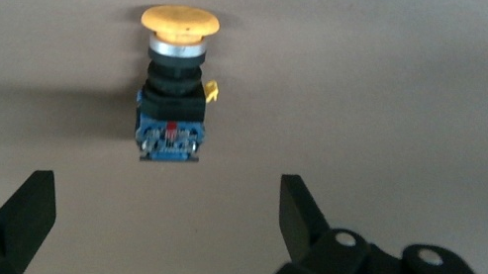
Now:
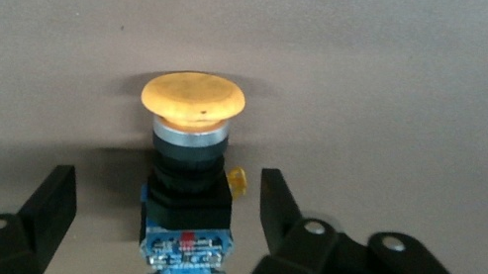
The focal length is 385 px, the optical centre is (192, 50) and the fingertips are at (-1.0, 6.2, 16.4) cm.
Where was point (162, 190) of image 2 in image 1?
[153, 90]
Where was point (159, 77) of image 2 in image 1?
[156, 7]
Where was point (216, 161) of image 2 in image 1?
[195, 71]
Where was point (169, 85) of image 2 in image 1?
[163, 12]
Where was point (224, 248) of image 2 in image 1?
[198, 138]
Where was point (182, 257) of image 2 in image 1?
[167, 143]
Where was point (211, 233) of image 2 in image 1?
[189, 126]
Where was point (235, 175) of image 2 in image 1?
[209, 86]
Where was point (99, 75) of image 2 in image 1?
[105, 5]
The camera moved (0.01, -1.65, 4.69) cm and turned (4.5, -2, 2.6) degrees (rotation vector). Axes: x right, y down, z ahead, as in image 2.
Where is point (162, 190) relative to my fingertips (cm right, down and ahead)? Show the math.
Same point in image 1: (153, 90)
Lens distortion: small
Without the rotation = (153, 90) rotated by (-4.5, 2, -2.6) degrees = (169, 122)
Disparity in y = 122 - 190 = -68 px
Pixels from centre = 122 - 50 = 72 px
Depth = (focal length * move down - pixels from centre * move ahead) / disparity = (385 * (-1.65) - 72 * 4.69) / (-68) = (-635.25 - 337.68) / (-68) = -972.93 / (-68) = 14.3 cm
Right of the camera = (x - centre x) * depth / focal length = (162 - 192) * 14.3 / 385 = -1.1 cm
Down from the camera = (y - centre y) * depth / focal length = (190 - 50) * 14.3 / 385 = 5.2 cm
From the fingertips = (right, down, depth) - fingertips = (-1.1, 5.2, 14.3) - (-1.0, 6.2, 16.4) = (-0.1, -1.0, -2.1) cm
Would closing now pinch that exact spot? maybe
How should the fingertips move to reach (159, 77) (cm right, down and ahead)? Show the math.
Same point in image 1: (156, 7)
Lens distortion: small
Without the rotation = (156, 7) rotated by (-4.5, 2, -2.6) degrees = (168, 39)
Disparity in y = 39 - 77 = -38 px
Pixels from centre = 39 - 50 = -11 px
Depth = (focal length * move down - pixels from centre * move ahead) / disparity = (385 * (-1.65) - (-11) * 4.69) / (-38) = (-635.25 - (-51.59)) / (-38) = -583.66 / (-38) = 15.4 cm
Right of the camera = (x - centre x) * depth / focal length = (159 - 192) * 15.4 / 385 = -1.3 cm
Down from the camera = (y - centre y) * depth / focal length = (77 - 50) * 15.4 / 385 = 1.1 cm
From the fingertips = (right, down, depth) - fingertips = (-1.3, 1.1, 15.4) - (-1.0, 6.2, 16.4) = (-0.3, -5.1, -1.0) cm
Would closing now pinch that exact spot? no
